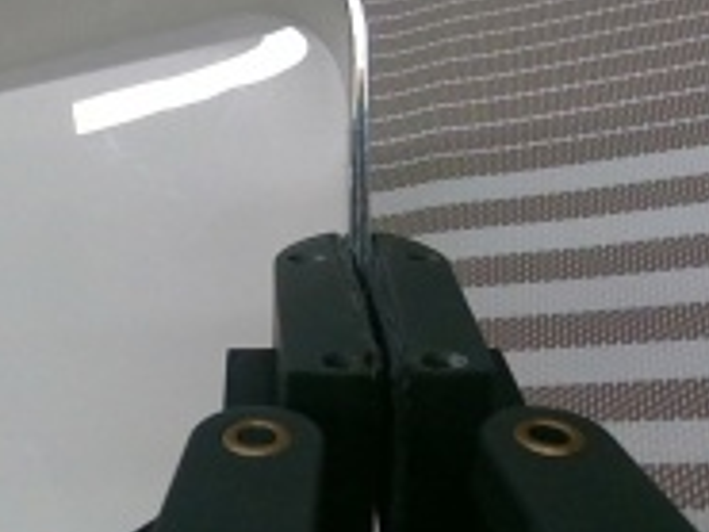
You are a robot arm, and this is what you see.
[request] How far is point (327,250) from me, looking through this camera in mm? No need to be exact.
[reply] 100
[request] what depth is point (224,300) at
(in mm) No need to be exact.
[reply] 147
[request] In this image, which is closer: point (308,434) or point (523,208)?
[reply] point (308,434)
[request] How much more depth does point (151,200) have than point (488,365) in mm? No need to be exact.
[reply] 89
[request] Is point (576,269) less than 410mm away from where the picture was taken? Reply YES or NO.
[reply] YES
